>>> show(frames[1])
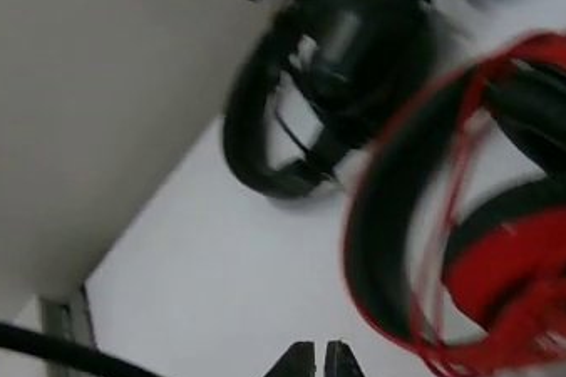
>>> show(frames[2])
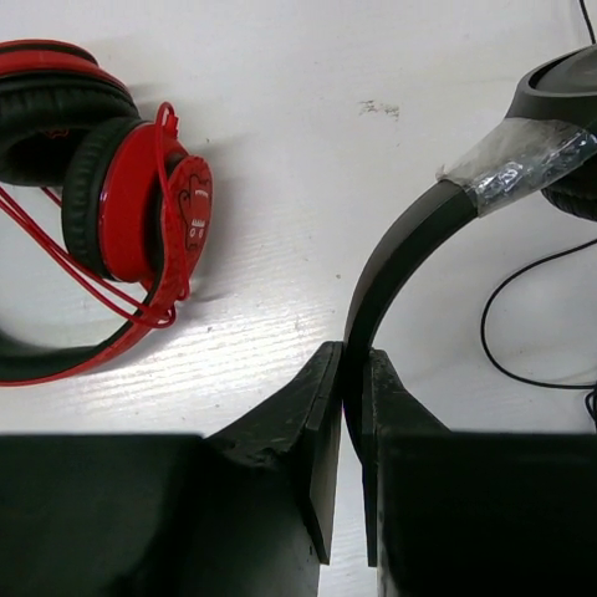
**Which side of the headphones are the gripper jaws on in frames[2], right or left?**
right

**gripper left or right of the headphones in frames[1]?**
left

